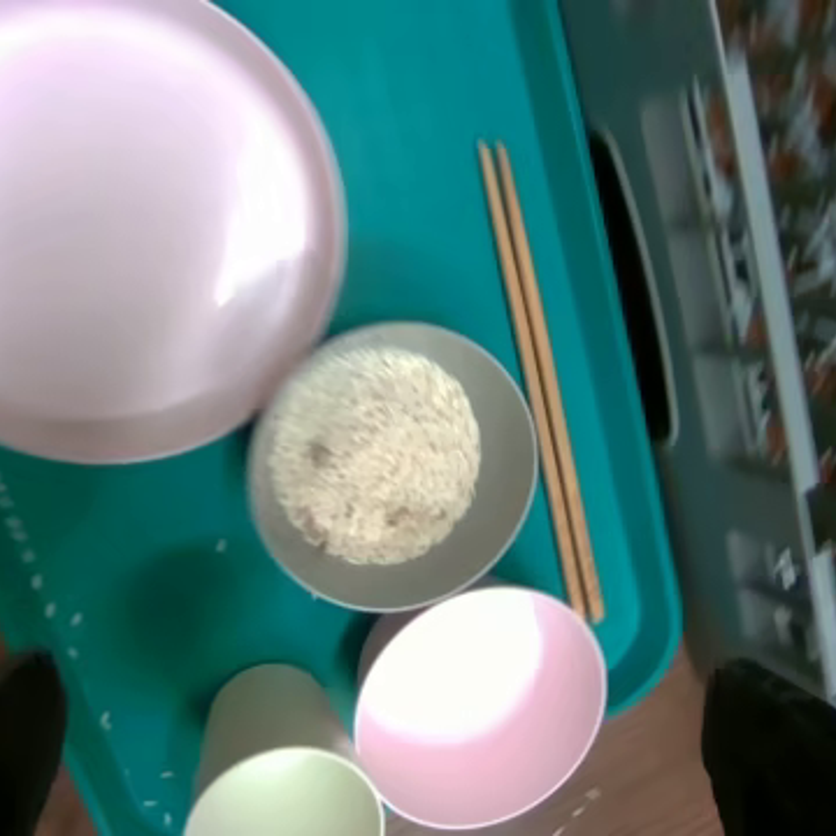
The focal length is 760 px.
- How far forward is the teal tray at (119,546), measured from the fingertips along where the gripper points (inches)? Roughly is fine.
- 8in.
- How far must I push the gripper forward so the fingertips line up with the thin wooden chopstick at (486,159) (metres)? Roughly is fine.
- 0.28m.
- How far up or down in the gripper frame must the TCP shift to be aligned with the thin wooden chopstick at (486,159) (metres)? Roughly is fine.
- Up: 0.03m.
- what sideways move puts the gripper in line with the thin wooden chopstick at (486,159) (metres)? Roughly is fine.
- Right: 0.04m.
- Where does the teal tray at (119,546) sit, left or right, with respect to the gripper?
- Left.
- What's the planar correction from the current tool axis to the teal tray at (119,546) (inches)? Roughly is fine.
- Left: 5in, down: 5in.
